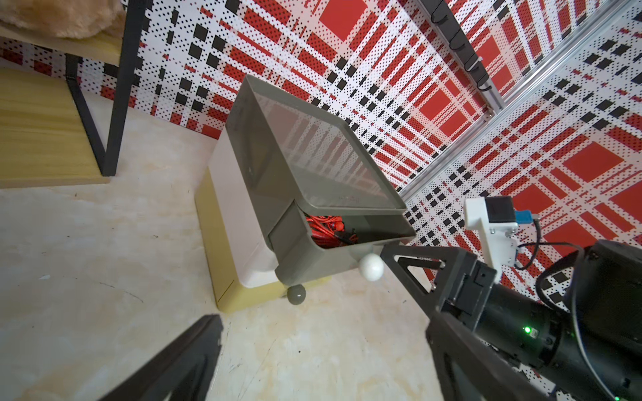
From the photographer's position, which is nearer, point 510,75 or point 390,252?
point 390,252

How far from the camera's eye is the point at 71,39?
0.195m

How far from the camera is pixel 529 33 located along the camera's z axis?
1.808ft

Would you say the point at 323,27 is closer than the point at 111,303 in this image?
No

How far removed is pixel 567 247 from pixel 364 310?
1.681 ft

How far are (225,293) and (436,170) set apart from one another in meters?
0.773

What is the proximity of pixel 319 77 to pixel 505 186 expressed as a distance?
605 millimetres

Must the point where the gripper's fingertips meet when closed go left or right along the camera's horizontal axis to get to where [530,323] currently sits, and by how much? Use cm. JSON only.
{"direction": "right", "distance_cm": 18.0}

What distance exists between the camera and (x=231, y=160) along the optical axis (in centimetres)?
28.8

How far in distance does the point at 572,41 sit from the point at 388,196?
718 millimetres

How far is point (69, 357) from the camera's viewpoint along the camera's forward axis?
20.2 cm

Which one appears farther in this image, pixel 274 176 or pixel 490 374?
pixel 274 176

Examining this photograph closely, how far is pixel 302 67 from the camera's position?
0.487 m

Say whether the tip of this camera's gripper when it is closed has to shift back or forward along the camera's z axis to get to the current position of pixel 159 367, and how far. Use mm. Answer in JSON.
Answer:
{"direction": "back", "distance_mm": 28}

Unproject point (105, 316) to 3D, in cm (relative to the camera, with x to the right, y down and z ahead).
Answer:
(-22.5, 11.4, 23.1)

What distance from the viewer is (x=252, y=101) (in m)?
0.256

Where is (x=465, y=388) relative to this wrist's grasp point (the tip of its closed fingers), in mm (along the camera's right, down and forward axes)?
(48, 10, -19)

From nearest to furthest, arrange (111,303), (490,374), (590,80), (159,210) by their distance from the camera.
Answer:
(490,374) < (111,303) < (159,210) < (590,80)

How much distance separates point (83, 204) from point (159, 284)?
135 millimetres

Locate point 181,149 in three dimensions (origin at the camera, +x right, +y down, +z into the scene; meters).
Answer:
(-0.273, -0.087, 0.431)

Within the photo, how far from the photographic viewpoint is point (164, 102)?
0.465 metres

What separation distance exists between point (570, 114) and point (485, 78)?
9.73 inches

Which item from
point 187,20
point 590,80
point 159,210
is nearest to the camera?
point 159,210

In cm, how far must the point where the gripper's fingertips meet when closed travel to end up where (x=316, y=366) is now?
29.8

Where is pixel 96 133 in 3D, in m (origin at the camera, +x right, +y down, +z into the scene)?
(-0.336, -0.089, 0.332)

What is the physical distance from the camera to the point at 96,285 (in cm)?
24.2

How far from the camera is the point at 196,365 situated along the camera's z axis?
8.4 cm
